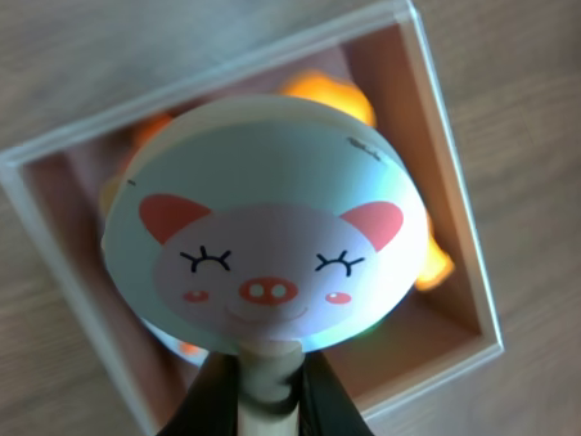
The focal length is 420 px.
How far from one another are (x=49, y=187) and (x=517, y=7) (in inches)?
13.25

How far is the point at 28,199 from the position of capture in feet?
0.82

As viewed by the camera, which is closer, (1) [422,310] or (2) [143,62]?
(2) [143,62]

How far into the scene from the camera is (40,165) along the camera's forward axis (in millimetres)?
246

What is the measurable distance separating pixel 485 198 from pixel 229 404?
0.30 meters

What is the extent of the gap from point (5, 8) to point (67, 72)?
45 millimetres

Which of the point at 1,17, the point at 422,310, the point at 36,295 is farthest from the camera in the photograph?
the point at 422,310

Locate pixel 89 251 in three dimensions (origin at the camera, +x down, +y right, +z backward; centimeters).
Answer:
(2.2, -13.0, -26.3)

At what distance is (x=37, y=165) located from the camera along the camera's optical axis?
0.25m

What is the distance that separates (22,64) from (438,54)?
10.43 inches

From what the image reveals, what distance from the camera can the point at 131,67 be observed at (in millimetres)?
247

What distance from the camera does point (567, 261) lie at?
35.4cm

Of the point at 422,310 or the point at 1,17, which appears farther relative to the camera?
the point at 422,310

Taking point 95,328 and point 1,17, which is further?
point 95,328

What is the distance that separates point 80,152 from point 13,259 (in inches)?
3.16

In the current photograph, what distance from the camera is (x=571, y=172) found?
1.102ft

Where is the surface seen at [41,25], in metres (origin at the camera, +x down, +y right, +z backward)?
(-0.111, -0.143, -0.231)

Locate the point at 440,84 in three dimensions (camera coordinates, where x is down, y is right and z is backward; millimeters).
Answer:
(-93, 104, -295)

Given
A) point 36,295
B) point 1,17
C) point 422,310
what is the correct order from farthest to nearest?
point 422,310 → point 36,295 → point 1,17

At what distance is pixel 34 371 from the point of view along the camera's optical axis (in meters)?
0.27

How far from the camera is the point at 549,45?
1.011 feet

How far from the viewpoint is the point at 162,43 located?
0.814ft

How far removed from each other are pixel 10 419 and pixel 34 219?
14.2cm
